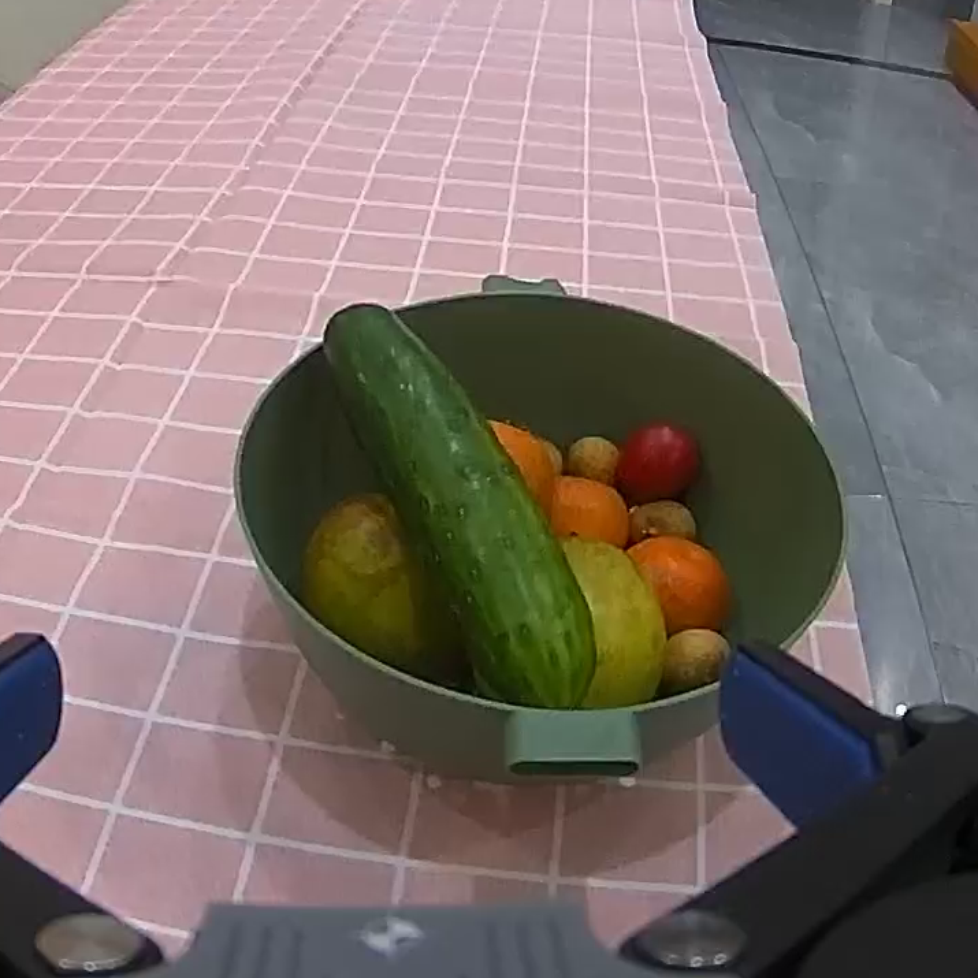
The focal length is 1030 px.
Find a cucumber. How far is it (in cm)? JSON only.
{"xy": [473, 521], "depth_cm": 27.5}
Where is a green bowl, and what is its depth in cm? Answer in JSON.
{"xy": [564, 367], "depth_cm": 39.7}
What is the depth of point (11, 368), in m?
0.490
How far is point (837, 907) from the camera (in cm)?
6.0
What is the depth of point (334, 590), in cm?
30.9
